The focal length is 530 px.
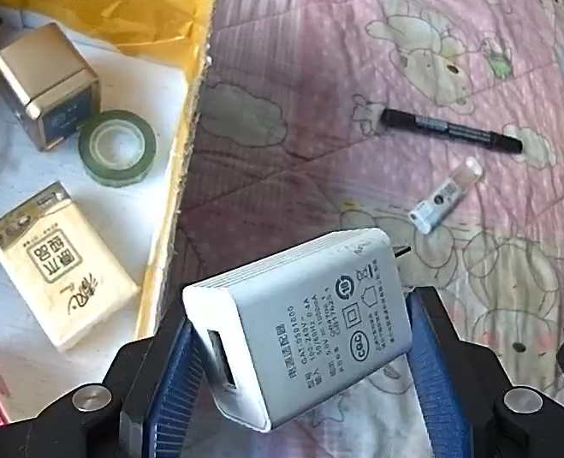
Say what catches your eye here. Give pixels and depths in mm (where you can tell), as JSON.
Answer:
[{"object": "gold cube", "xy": [46, 82], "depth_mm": 259}, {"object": "open cardboard box", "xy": [183, 122]}, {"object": "tape roll", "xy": [116, 146], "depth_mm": 303}, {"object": "white USB charger", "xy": [311, 339], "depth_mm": 99}, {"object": "tissue pack", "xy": [59, 262], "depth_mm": 252}]

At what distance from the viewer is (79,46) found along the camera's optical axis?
1.061 ft

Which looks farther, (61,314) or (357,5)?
(357,5)

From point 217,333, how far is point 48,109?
0.698ft

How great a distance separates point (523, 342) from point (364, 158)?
0.592 feet

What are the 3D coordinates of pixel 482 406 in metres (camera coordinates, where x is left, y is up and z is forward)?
(-0.033, -0.030, 0.080)

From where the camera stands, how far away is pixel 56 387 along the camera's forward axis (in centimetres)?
25.4

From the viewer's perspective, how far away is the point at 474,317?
349 mm

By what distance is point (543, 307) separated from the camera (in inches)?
14.64

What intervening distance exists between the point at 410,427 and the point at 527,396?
250mm

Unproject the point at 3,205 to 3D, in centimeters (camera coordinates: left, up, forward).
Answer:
(16.1, 0.9, 27.6)

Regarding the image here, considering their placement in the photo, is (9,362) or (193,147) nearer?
(9,362)

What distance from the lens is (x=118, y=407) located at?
3.23 inches

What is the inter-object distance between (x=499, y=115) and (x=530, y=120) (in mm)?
40

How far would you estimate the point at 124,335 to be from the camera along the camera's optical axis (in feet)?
0.905

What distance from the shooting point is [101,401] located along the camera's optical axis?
8.2cm

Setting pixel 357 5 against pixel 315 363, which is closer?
pixel 315 363

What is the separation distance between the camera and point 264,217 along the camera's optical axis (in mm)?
327
